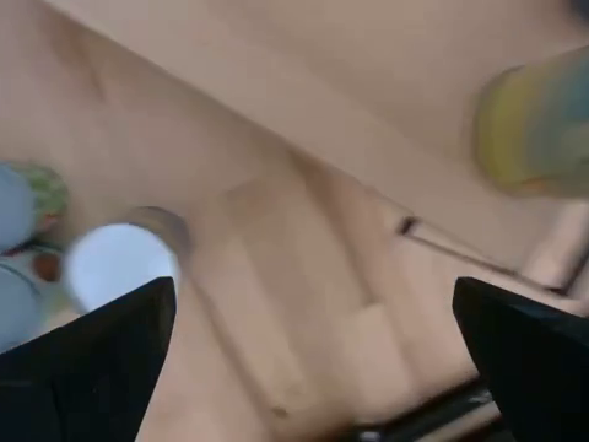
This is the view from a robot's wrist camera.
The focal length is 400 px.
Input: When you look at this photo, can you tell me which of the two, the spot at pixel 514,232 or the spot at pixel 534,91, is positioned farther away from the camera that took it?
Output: spot at pixel 514,232
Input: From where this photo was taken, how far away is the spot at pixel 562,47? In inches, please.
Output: 8.2
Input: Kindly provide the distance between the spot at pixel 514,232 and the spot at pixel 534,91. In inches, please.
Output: 3.2
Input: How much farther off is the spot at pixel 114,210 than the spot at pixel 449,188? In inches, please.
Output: 4.4
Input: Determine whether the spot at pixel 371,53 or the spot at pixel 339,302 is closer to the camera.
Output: spot at pixel 371,53
